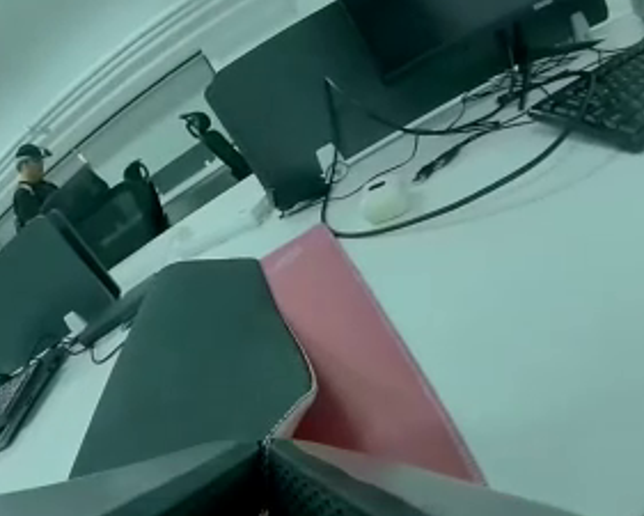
As far as I can tell, the surface at (99, 150) is 320.0 centimetres from the camera.
The camera sees the surface at (477, 352) at a depth of 19.1 centimetres.
Of the surface at (477, 152) and the surface at (537, 462), the lower depth value goes to the surface at (537, 462).
Of the surface at (487, 338) and the surface at (360, 141), the more remote from the camera is the surface at (360, 141).
The distance between the lens and the surface at (35, 104) is 253.3 centimetres.
